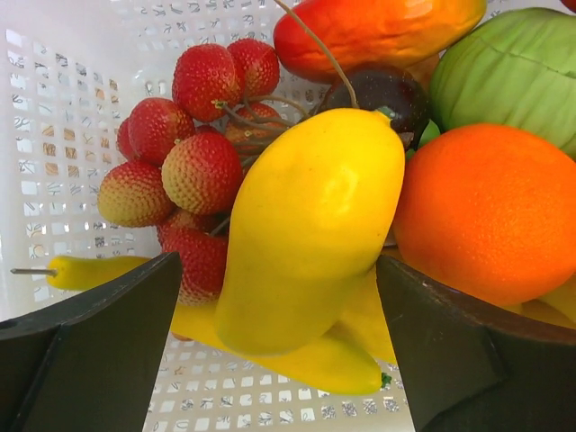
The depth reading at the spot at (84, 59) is 21.0 cm.
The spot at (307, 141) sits 12.6 cm from the camera.
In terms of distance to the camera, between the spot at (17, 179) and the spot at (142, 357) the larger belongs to the spot at (17, 179).
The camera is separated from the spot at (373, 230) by 12.5 cm.
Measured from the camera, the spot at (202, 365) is 21.3 cm away.
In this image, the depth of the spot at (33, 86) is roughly 17.6 cm.
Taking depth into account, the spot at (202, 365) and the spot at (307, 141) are 15.6 cm apart.
